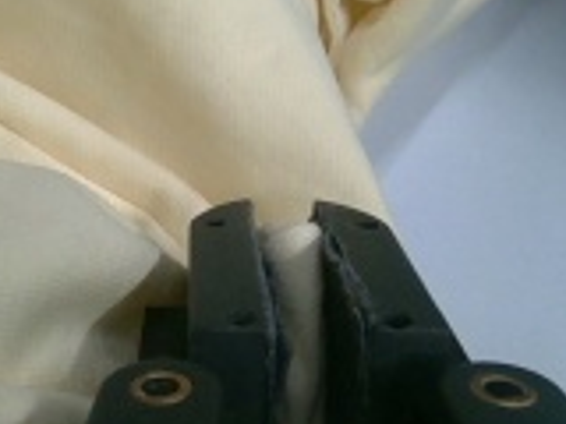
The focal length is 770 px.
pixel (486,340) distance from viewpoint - 196 mm
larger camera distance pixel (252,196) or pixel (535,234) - Pixel (535,234)
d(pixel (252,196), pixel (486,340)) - 105 mm
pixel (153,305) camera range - 96 mm
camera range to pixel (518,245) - 219 mm
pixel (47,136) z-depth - 114 mm
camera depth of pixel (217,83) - 112 mm
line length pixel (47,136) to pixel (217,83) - 27 mm
